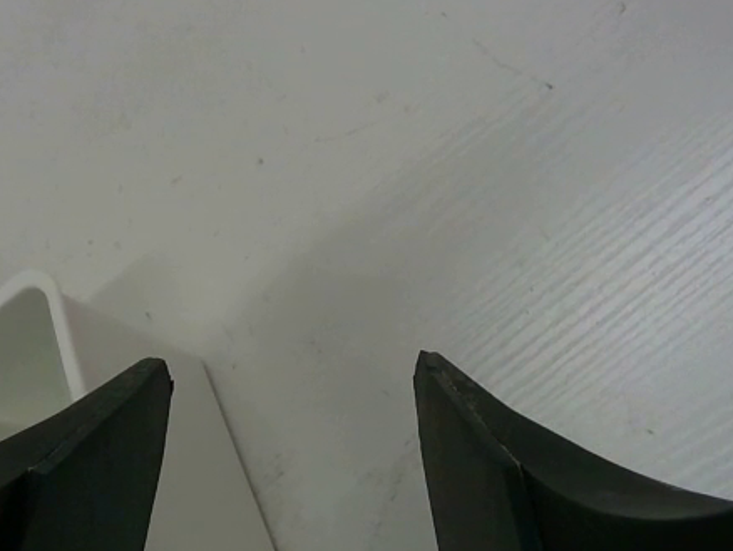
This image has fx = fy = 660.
Depth-wise, the spot at x=313, y=109 exceeds the spot at x=79, y=506 by 20.1 centimetres.
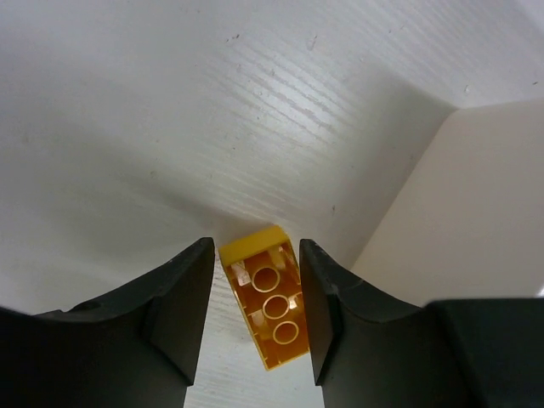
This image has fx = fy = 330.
Depth-wise, the spot at x=31, y=274 exceeds the spot at x=141, y=361 by 7.7 centimetres.
